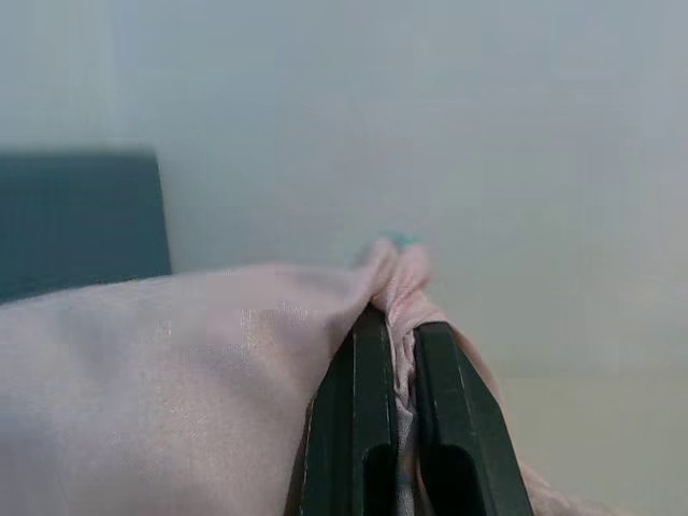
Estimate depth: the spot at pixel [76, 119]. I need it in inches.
Roughly 32.5 in from the viewpoint.

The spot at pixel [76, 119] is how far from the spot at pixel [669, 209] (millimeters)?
Estimated: 1147 mm.

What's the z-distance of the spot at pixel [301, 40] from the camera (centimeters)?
It's 79.1 cm away.

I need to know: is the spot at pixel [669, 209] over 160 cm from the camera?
Nope.

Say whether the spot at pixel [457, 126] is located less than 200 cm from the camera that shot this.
Yep.

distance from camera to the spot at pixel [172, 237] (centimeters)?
Close to 85.5 cm.

